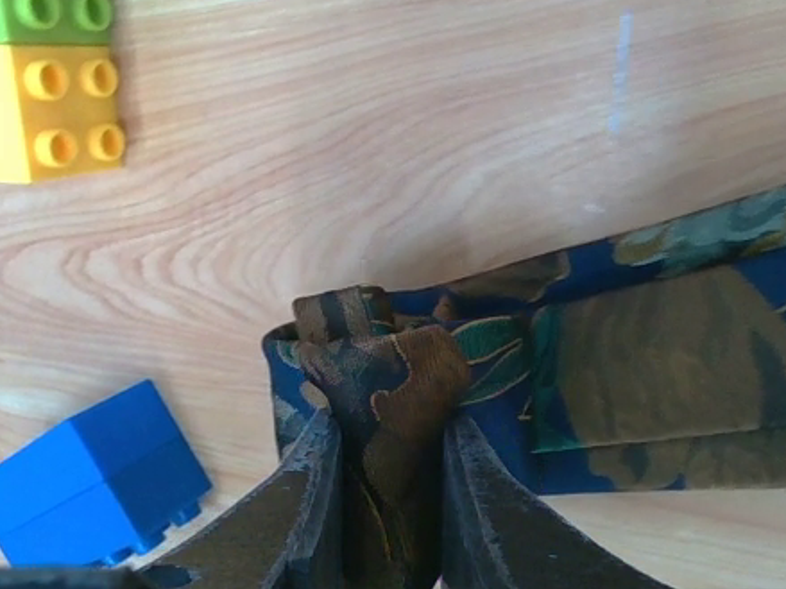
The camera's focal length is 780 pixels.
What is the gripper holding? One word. cloth
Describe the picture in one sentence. A dark gripper pinches a folded camouflage-patterned cloth on a light wood-grain surface, with green, yellow and blue toy blocks to the left.
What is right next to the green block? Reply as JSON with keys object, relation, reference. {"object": "yellow block", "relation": "next to", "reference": "green block"}
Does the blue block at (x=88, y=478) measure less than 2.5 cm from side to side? nope
